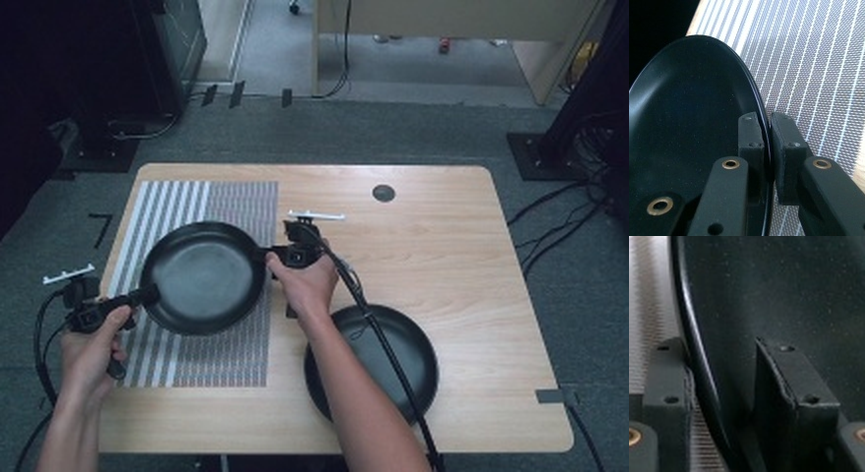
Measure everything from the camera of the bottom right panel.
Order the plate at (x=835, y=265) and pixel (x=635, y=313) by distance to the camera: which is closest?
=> Pixel (x=635, y=313)
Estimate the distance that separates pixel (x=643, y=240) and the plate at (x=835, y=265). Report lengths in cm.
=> 9.5cm
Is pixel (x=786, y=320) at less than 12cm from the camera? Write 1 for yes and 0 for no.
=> 0
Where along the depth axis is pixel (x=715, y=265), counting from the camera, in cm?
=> 13.9cm
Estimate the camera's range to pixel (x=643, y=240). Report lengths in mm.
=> 198mm
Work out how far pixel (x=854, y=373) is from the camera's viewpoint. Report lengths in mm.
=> 194mm
